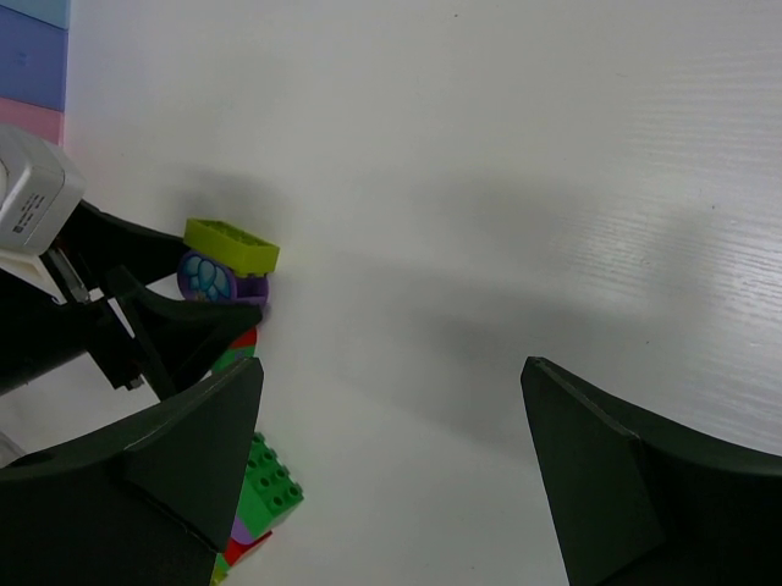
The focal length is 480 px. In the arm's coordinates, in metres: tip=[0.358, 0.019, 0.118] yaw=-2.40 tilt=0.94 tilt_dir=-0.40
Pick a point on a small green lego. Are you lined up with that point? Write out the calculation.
Small green lego: pixel (248, 255)
Where the gripper would land, going straight down: (512, 332)
Gap right in the image ≈ -0.168 m
Gap up in the image ≈ 0.046 m
Image right, in the arm's axes = (cos(yaw), sin(yaw)) = (cos(-2.40), sin(-2.40)) = (-0.737, -0.675)
Image up, in the arm's axes = (-sin(yaw), cos(yaw)) = (0.675, -0.737)
Move = gap right · image right + gap up · image up = -0.168 · (-0.737, -0.675) + 0.046 · (0.675, -0.737) = (0.155, 0.079) m
Target = tip + move = (0.358, 0.019) + (0.155, 0.079) = (0.513, 0.098) m
Length of the move = √(0.155² + 0.079²) = 0.174 m
Lined up (within 0.02 m)? 0.174 ≥ 0.02, so no
